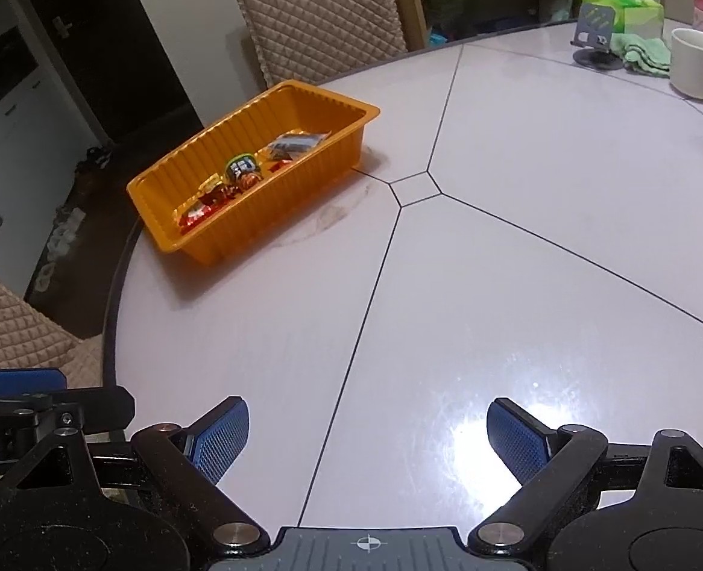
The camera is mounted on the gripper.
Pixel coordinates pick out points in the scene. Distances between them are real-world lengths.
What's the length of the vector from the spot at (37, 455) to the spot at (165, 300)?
Measured in 3D, the distance from the spot at (37, 455) to the spot at (165, 300) is 425 millimetres.
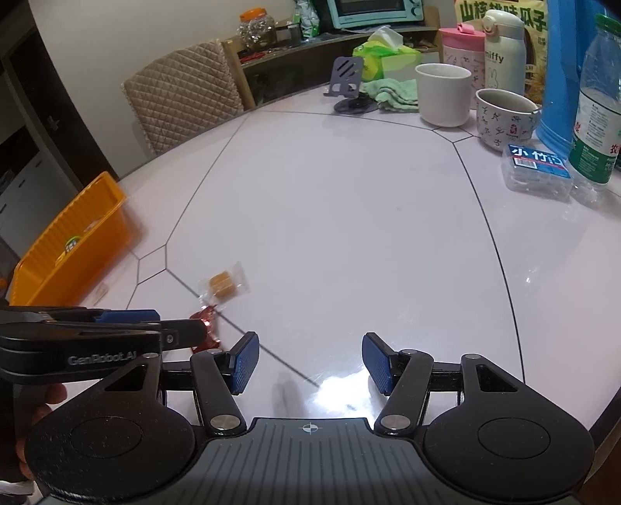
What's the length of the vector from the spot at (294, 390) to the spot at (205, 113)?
Measured in 3D, the distance from the spot at (294, 390) to the spot at (205, 113) is 1155 millimetres.
